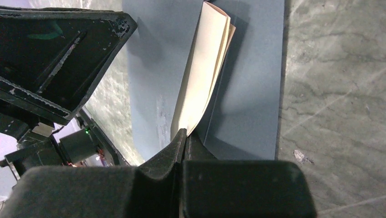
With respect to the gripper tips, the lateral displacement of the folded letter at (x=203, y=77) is 1 centimetre right.
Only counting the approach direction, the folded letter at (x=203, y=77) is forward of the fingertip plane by 1 centimetre.
